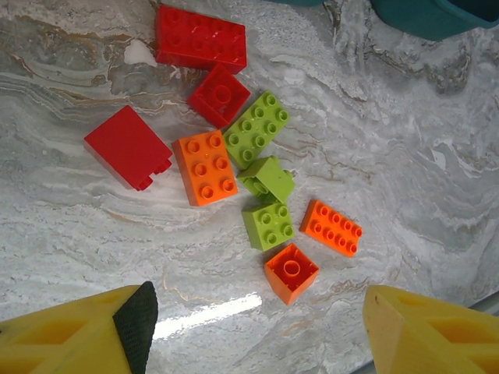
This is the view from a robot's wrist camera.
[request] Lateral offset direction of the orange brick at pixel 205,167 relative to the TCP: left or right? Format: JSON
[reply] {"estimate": "left"}
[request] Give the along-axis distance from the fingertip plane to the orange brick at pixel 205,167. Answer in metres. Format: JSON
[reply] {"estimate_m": 0.124}
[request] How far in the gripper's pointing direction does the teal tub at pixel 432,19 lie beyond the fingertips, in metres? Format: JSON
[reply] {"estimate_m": 0.288}
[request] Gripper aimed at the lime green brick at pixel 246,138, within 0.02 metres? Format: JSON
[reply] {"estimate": true}
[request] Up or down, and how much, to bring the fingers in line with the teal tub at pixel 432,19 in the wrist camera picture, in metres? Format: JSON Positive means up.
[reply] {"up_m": 0.093}
